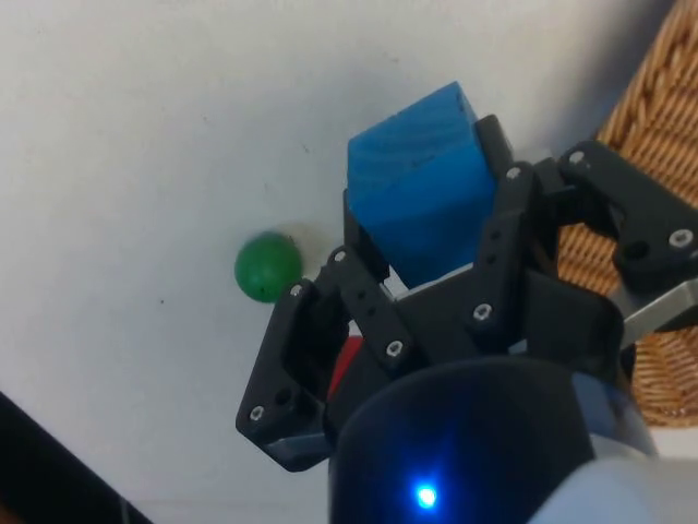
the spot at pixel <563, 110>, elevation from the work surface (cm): 0.0
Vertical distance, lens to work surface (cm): 33.7
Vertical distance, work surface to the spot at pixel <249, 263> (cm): 3.2
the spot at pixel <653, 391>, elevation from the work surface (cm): 4.7
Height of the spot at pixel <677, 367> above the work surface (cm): 3.2
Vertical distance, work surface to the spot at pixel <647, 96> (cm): 6.1
